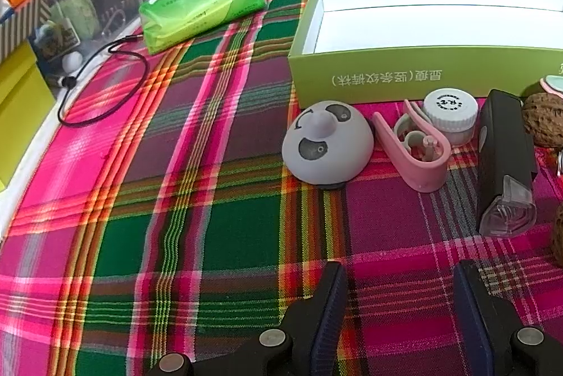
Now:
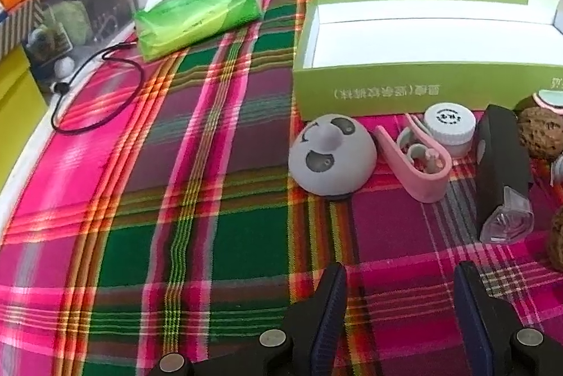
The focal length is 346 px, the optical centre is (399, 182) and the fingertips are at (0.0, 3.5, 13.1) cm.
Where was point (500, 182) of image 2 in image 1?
[501, 171]
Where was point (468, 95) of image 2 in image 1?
[471, 80]
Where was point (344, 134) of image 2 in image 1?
[338, 121]
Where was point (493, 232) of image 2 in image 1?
[493, 224]
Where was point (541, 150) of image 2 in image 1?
[548, 137]
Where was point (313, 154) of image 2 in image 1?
[306, 141]
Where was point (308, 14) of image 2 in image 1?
[309, 1]
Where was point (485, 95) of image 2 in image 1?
[489, 81]
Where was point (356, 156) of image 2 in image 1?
[351, 143]
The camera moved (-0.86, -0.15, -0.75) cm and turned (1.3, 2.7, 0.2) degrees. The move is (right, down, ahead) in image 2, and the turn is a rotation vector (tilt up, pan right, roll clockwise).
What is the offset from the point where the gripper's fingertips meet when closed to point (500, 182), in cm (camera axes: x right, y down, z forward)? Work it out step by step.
Match in image 1: (501, 171)
Lens distortion: small
Without the rotation = (501, 171) rotated by (-1.3, -2.7, -0.2) degrees = (483, 179)
Parallax in x = 483 - 500 = -17 px
Pixels from centre = 483 - 399 = 84 px
Depth = (focal length · move right - pixels from centre · move ahead) / parallax = (346 · (-0.86) - 84 · (-0.75)) / (-17) = (-297.56 - (-63)) / (-17) = -234.56 / (-17) = 13.8 cm
Right of the camera ≈ 4.2 cm
Down from the camera ≈ 0.0 cm
Offset = (right, down, depth) - fingertips = (4.2, 0.0, 13.8) - (0.0, 3.5, 13.1) = (4.2, -3.5, 0.7) cm
Would closing now pinch that exact spot? no
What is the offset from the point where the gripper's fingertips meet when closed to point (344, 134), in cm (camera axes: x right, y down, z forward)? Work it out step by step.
Match in image 1: (338, 121)
Lens distortion: small
Without the rotation = (338, 121) rotated by (-1.3, -2.7, -0.2) degrees = (321, 129)
Parallax in x = 321 - 344 = -23 px
Pixels from centre = 321 - 399 = -78 px
Depth = (focal length · move right - pixels from centre · move ahead) / parallax = (346 · (-0.86) - (-78) · (-0.75)) / (-23) = (-297.56 - 58.5) / (-23) = -356.06 / (-23) = 15.5 cm
Right of the camera = (x - centre x) · depth / focal length = (344 - 399) · 15.5 / 346 = -2.5 cm
Down from the camera = (y - centre y) · depth / focal length = (134 - 182) · 15.5 / 346 = -2.2 cm
Offset = (right, down, depth) - fingertips = (-2.5, -2.2, 15.5) - (0.0, 3.5, 13.1) = (-2.5, -5.7, 2.4) cm
Would closing now pinch that exact spot? no
